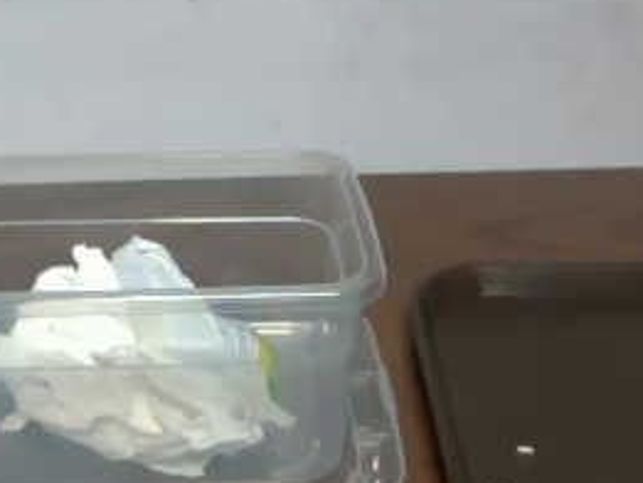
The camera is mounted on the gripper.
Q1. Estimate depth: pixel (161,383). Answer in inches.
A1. 12.0in

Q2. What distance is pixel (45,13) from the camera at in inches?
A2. 21.7in

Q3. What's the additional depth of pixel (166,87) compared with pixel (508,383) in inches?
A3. 7.4in

